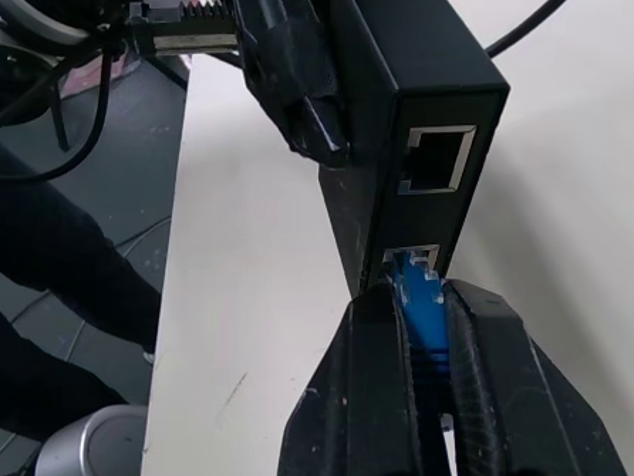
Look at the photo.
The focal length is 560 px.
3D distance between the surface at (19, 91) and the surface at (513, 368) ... 27.3 centimeters
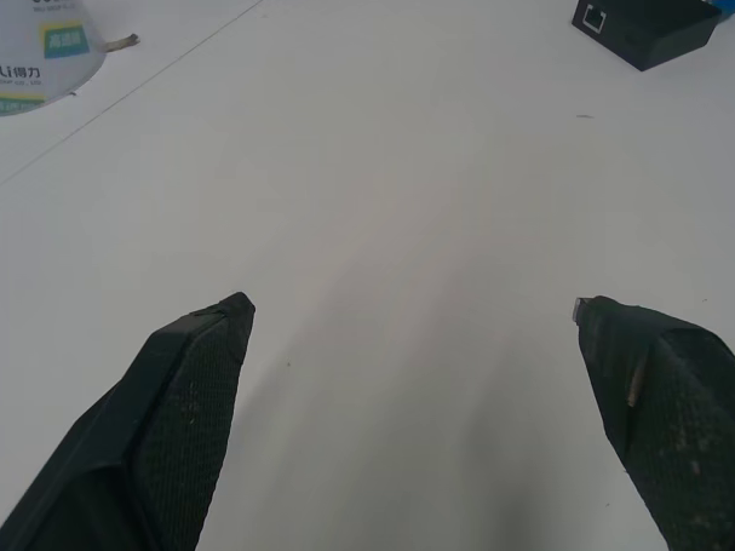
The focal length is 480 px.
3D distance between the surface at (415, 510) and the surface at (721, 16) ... 27.5 centimeters
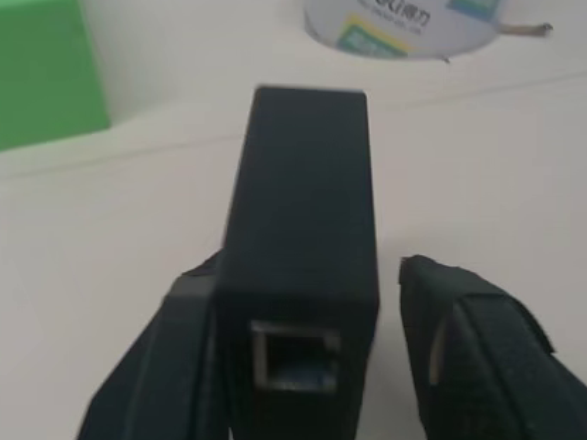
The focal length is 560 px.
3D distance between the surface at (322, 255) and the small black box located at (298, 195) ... 1.3 centimeters
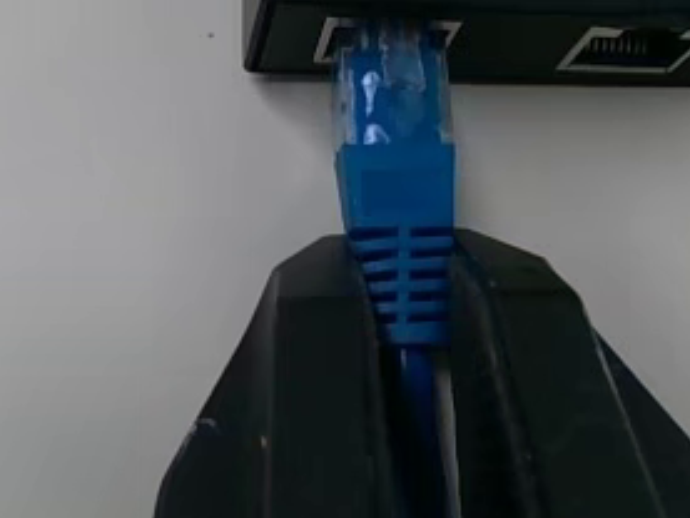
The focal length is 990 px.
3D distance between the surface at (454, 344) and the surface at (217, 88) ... 4.1 centimeters
